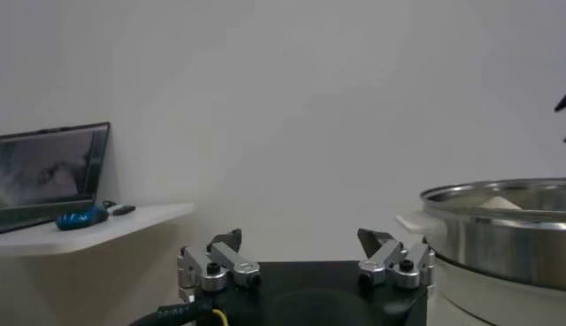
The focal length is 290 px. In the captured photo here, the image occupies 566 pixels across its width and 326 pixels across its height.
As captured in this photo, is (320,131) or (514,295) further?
(320,131)

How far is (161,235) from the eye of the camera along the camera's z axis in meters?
0.749

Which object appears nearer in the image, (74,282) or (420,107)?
(420,107)

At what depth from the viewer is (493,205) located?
439 millimetres

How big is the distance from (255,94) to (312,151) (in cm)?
19.7

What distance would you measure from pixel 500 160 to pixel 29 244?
85.7 cm

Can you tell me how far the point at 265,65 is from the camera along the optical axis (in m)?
0.699

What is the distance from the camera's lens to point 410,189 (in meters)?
0.658

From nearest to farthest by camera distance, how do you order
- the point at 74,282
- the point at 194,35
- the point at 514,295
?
1. the point at 514,295
2. the point at 194,35
3. the point at 74,282

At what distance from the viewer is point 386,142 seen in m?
0.663

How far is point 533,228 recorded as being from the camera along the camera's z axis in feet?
0.888

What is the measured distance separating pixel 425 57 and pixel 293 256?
55.1 centimetres

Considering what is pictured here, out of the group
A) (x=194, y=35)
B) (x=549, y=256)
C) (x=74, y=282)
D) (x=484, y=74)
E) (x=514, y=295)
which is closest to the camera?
(x=549, y=256)

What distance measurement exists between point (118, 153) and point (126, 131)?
0.063m

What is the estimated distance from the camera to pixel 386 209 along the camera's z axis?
2.190 ft

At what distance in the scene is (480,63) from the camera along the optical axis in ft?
2.065

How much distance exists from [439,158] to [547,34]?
0.336 m

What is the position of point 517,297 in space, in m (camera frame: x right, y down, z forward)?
(0.231, 0.131, 0.287)

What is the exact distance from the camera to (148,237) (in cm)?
75.4

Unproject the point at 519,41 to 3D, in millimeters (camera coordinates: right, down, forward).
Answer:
(502, -267, 618)

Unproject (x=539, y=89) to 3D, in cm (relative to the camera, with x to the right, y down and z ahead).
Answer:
(54.3, -16.3, 61.5)

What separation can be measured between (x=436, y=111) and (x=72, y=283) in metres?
1.037

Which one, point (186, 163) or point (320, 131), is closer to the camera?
point (320, 131)
